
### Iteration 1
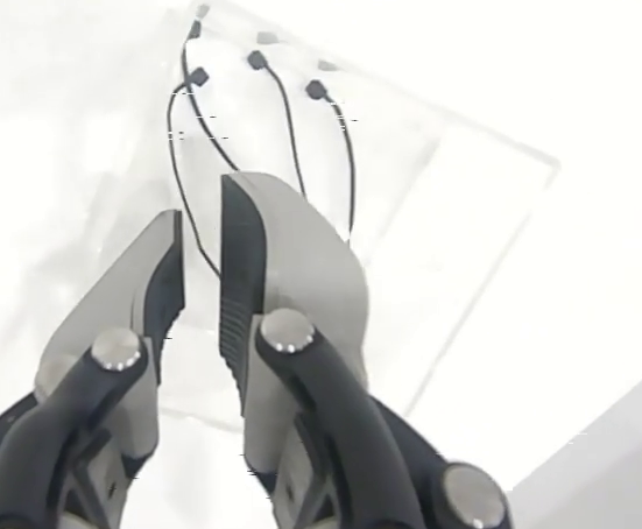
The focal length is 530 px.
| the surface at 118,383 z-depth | 7.8 centimeters. |

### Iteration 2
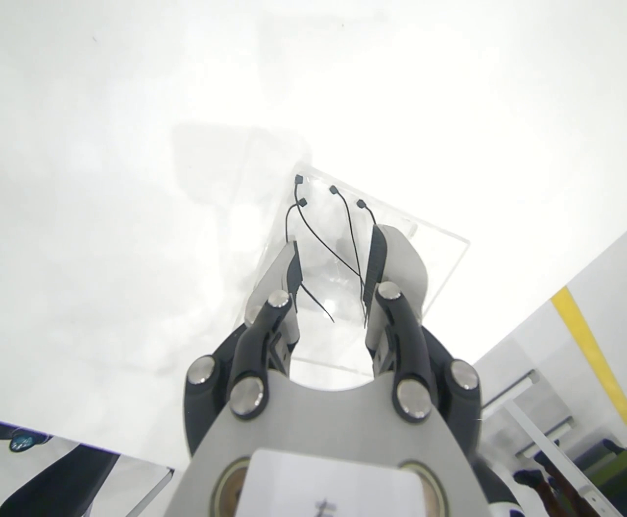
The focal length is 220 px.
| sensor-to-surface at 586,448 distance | 169.5 centimeters. |

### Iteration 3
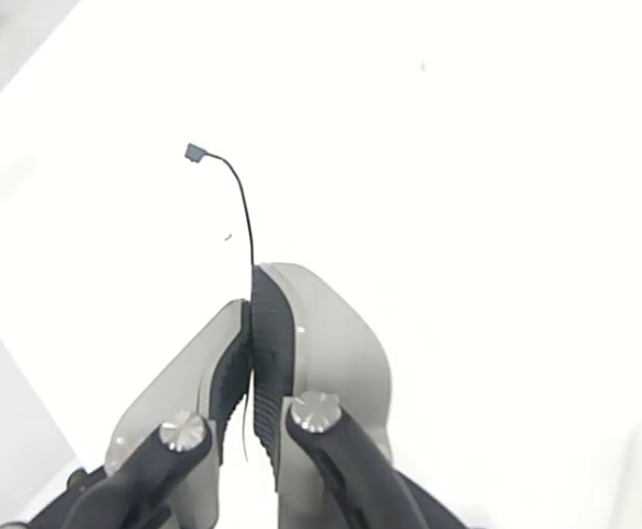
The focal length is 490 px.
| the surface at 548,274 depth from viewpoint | 31.2 centimeters. |
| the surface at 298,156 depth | 41.1 centimeters. |
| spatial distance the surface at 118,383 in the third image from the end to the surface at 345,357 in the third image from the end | 3.9 centimeters. |

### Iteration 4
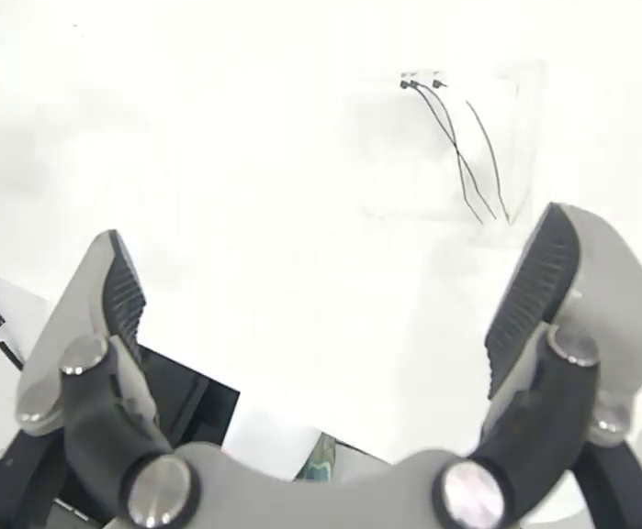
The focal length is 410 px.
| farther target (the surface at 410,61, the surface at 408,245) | The surface at 408,245. |

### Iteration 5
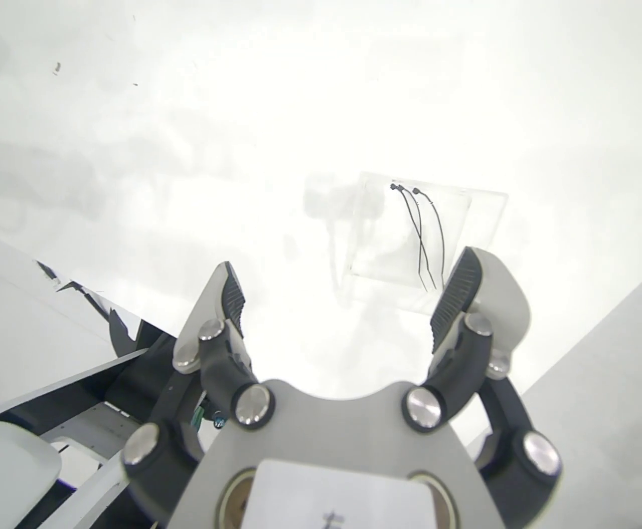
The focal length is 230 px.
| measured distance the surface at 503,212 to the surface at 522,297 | 12.9 centimeters. |
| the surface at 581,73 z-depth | 14.8 centimeters. |
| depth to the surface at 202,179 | 20.6 centimeters. |

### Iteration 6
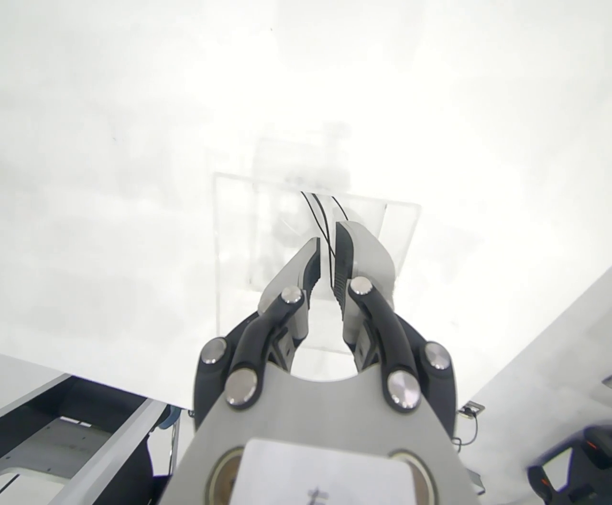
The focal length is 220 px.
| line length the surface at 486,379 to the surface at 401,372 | 19.4 centimeters. |
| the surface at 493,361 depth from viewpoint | 17.7 centimeters. |
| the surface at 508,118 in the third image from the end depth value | 22.2 centimeters. |
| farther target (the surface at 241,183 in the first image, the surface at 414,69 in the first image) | The surface at 414,69 in the first image. |
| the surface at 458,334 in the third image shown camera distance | 31.0 centimeters. |
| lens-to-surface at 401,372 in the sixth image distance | 5.7 centimeters. |
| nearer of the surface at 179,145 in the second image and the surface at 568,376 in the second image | The surface at 179,145 in the second image. |
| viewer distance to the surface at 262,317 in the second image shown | 8.0 centimeters. |
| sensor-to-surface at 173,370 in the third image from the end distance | 80.9 centimeters. |
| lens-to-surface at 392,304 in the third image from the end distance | 28.2 centimeters. |
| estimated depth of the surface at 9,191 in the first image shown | 12.9 centimeters. |
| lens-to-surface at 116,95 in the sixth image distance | 11.8 centimeters. |
